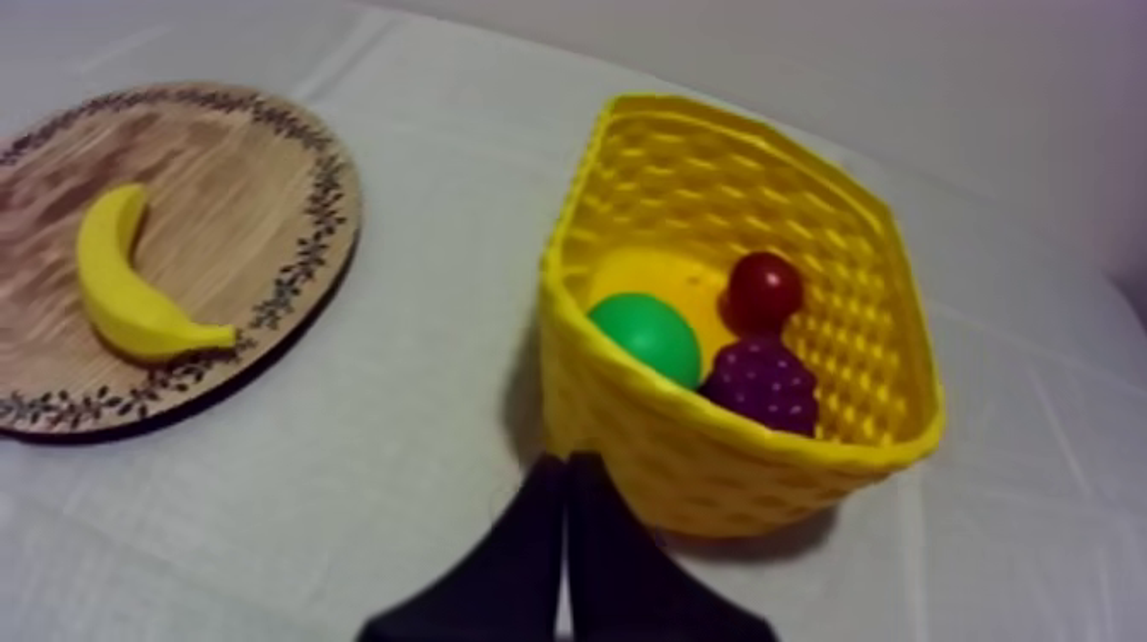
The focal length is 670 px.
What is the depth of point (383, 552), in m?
0.249
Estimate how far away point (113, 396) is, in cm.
24.2
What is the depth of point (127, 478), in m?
0.230
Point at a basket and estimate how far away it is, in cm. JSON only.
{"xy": [683, 446], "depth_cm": 22.6}
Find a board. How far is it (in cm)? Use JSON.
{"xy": [256, 186], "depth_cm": 36.1}
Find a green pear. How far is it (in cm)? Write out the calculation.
Pixel: (646, 333)
Opposite edges: (602, 301), (700, 360)
Size in pixels = sqrt((700 - 602)^2 + (360 - 301)^2) = 114 px
Real size ≈ 5.1 cm
Depth = focal length * real size / size in pixels = 670 * 5.1 / 114 = 30.0 cm
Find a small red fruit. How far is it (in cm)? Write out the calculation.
Pixel: (763, 287)
Opposite edges: (726, 295), (803, 295)
Size in pixels = 803 - 726 = 77 px
Real size ≈ 4.5 cm
Depth = focal length * real size / size in pixels = 670 * 4.5 / 77 = 39.2 cm
